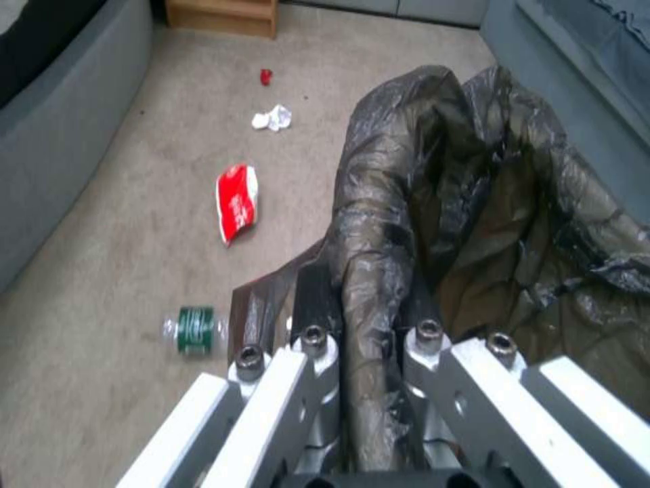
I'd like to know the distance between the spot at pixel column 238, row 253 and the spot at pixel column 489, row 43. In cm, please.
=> approximately 133.0 centimeters
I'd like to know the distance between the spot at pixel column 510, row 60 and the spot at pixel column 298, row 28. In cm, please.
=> approximately 84.2 centimeters
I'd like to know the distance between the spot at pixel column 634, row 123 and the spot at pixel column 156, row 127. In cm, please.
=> approximately 121.9 centimeters
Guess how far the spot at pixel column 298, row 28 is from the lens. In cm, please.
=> approximately 133.9 centimeters
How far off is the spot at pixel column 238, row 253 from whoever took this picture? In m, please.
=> approximately 0.718 meters
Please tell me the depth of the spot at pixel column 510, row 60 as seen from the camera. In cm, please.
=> approximately 129.0 centimeters
